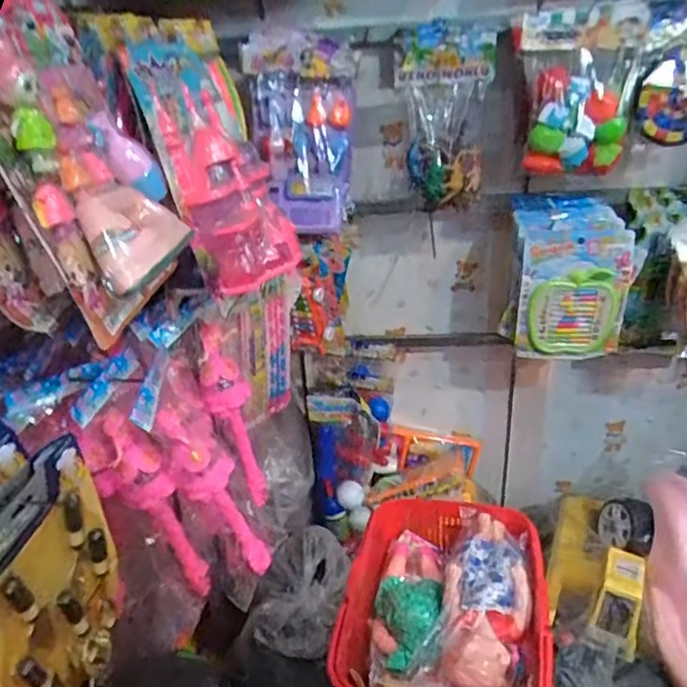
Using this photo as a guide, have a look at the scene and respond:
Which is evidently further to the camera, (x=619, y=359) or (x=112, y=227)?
(x=619, y=359)

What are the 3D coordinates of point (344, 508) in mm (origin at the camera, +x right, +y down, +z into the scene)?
(3, 412, 1520)

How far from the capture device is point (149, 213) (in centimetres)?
57.8

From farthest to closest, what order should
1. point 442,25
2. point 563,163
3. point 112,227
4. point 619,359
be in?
point 619,359 → point 442,25 → point 563,163 → point 112,227

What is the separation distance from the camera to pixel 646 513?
139.2cm

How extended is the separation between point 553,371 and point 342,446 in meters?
0.616

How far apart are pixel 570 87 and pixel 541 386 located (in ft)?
2.913

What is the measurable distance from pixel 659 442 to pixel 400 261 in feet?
3.075

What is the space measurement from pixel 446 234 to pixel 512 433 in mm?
683

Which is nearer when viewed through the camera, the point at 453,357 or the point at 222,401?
the point at 222,401

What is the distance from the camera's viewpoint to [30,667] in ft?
1.951

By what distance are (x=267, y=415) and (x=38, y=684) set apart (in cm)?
68.9

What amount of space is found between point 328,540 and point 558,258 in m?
0.732

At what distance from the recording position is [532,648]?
0.876 m

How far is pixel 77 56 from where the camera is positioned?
1.991ft

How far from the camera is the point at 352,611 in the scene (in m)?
0.910

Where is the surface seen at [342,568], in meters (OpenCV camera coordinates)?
(-0.002, 0.442, 1.196)

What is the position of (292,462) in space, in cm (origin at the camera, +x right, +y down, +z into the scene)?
(-11.5, 26.9, 137.1)

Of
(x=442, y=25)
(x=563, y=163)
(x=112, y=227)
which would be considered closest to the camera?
(x=112, y=227)

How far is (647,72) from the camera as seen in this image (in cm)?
91.8

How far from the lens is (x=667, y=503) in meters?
1.378

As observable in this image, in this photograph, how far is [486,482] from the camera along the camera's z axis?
1855 mm

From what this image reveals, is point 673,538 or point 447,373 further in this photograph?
point 447,373
